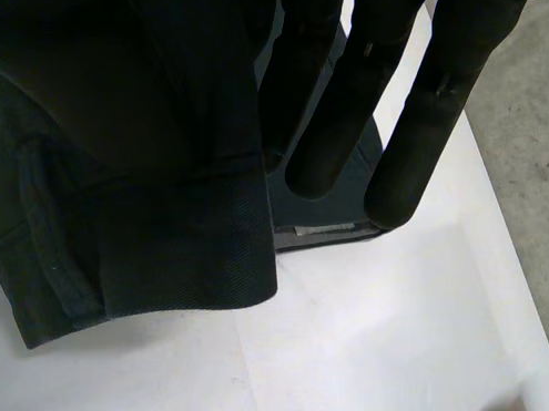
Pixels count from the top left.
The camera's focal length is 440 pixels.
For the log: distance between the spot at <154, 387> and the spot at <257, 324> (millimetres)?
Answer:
Around 75 millimetres, point to point.
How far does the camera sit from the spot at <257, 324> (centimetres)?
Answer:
Approximately 25.6 centimetres.
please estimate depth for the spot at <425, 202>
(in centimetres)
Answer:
Approximately 46.2 centimetres.
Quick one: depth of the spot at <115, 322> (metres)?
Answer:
The depth is 0.197 metres.
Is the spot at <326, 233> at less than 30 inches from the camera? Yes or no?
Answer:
Yes
